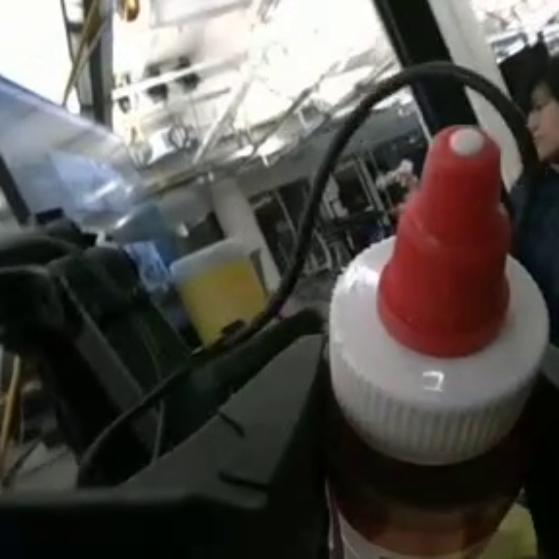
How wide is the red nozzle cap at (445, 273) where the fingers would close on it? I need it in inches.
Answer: 0.5 inches
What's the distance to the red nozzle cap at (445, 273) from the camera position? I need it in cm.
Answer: 7.1 centimeters
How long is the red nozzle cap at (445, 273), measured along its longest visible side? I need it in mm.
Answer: 27 millimeters
